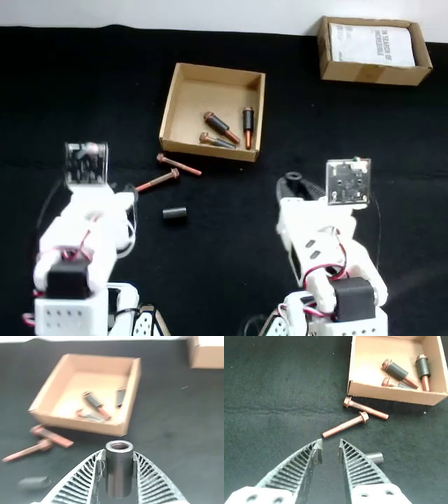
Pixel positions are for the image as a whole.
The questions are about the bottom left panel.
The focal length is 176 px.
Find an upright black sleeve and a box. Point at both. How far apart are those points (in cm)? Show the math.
Upright black sleeve: at (118, 464), depth ≈ 11.8 cm
Box: at (89, 394), depth ≈ 34.3 cm
Offset in the image plane ≈ 10.8 cm
Depth offset = 34.3 − 11.8 = 22.5 cm
Distance = √(offset in the image plane² + depth offset²) = √(10.8² + 22.5²) = 25.0 cm
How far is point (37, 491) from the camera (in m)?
0.270
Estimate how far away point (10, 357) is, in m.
0.457
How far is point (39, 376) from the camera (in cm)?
40.4
